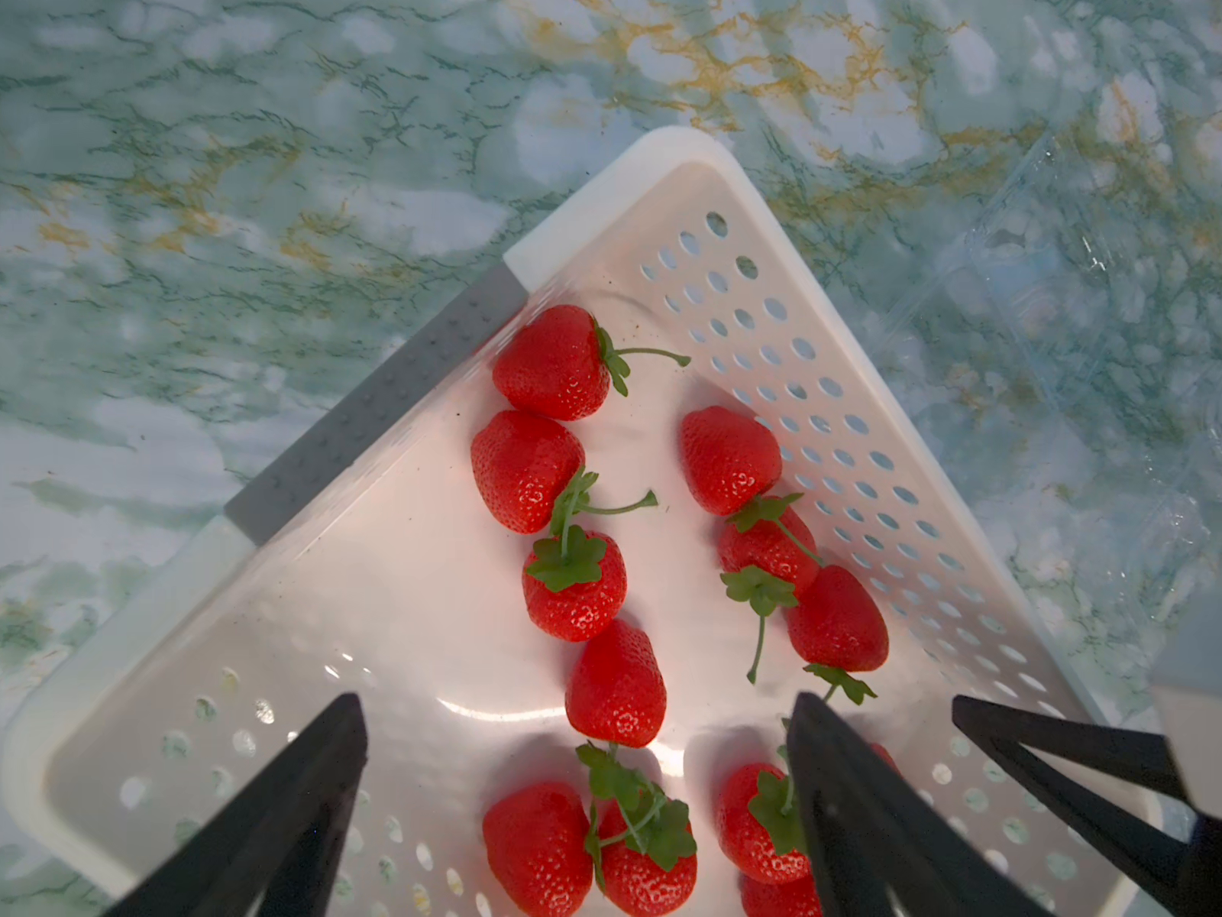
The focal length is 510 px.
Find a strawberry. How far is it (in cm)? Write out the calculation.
Pixel: (535, 826)
Endpoints: (487, 855), (584, 847)
Span in the image = √((584 − 487)² + (855 − 847)²) = 97 px
Actual span ≈ 3.8 cm
Depth = focal length × actual span / span in the image = 510 × 3.8 / 97 = 20.0 cm
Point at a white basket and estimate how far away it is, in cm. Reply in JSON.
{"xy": [376, 603], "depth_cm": 19.9}
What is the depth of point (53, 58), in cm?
16.7
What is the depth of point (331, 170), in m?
0.189
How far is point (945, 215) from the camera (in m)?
0.261
